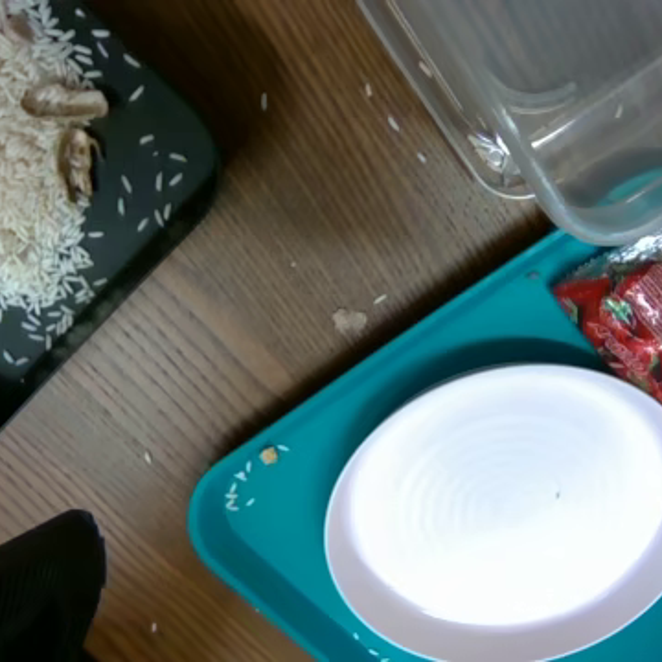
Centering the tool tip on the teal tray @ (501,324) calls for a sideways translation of 5.0 centimetres to the right.
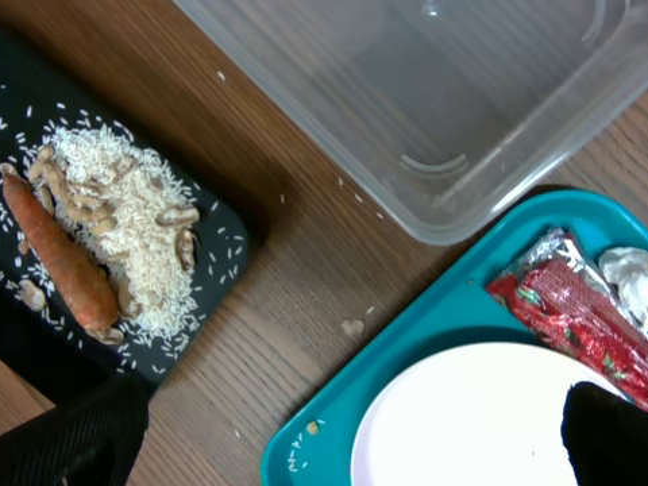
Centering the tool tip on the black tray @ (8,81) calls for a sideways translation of 24.4 centimetres to the left.
